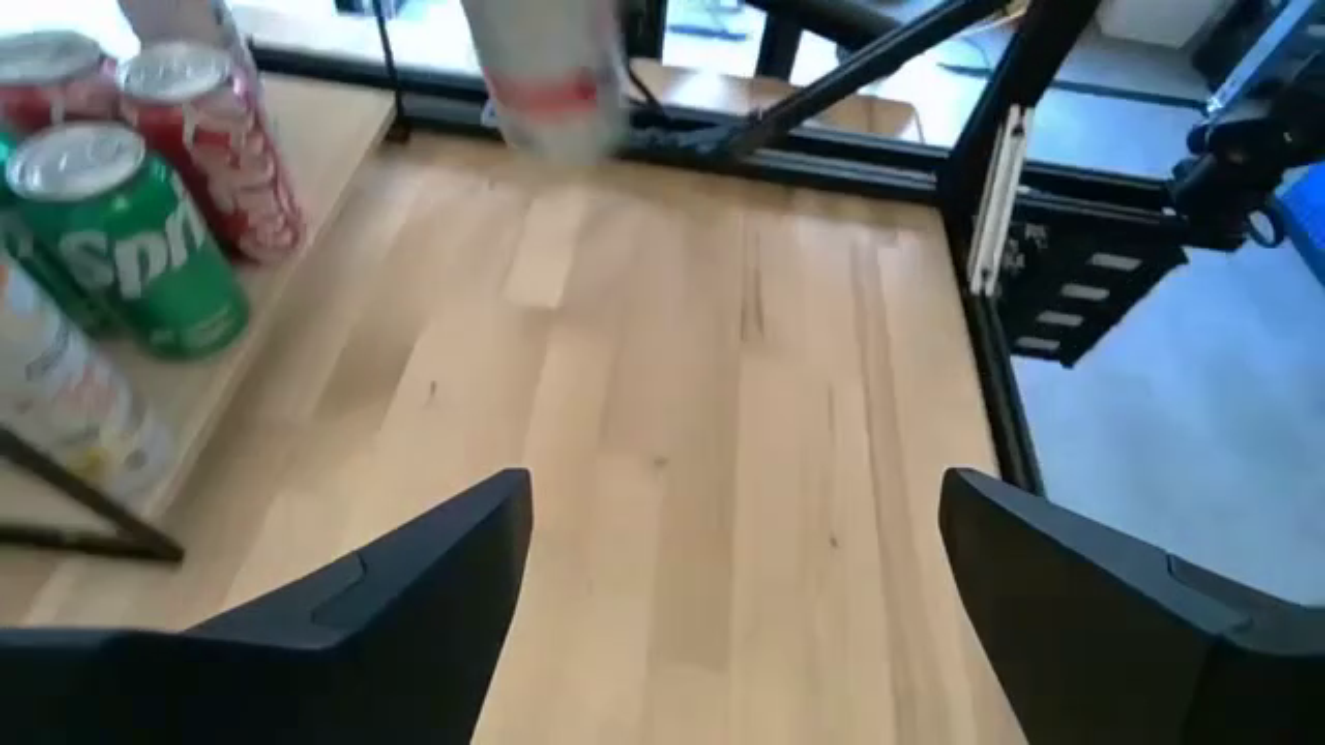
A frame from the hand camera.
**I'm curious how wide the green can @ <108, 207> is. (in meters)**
0.068m

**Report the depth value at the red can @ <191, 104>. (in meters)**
0.357m

